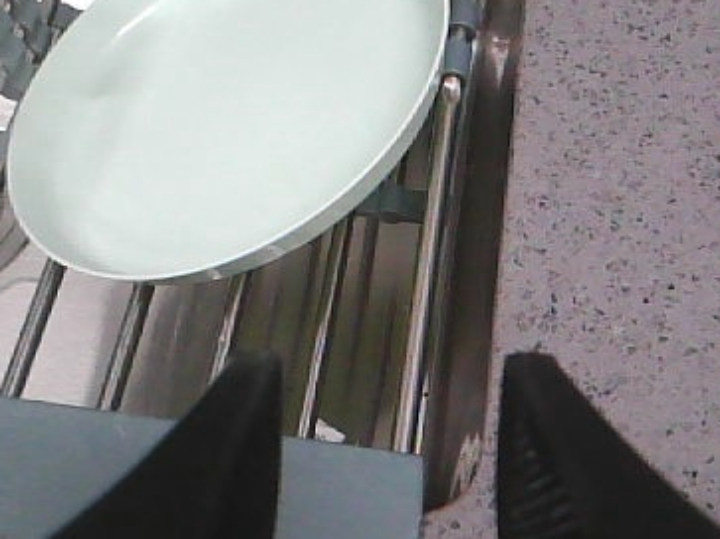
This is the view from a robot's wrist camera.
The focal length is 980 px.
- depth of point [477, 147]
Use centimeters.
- 33.4 centimeters.
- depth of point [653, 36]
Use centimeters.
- 33.6 centimeters.
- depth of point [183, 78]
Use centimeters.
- 39.4 centimeters.
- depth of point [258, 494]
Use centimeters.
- 11.8 centimeters.
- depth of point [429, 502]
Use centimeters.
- 28.6 centimeters.
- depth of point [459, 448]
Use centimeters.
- 29.1 centimeters.
